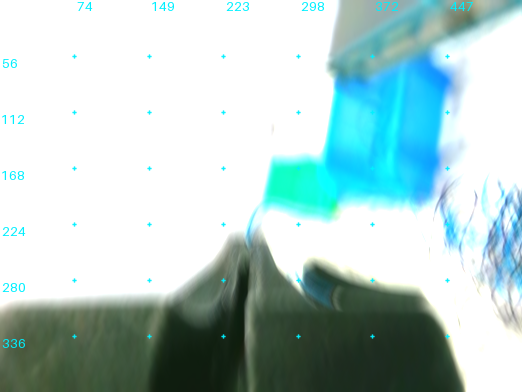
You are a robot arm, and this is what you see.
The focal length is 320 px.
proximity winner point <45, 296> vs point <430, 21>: point <430, 21>
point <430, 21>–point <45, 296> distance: 776 mm
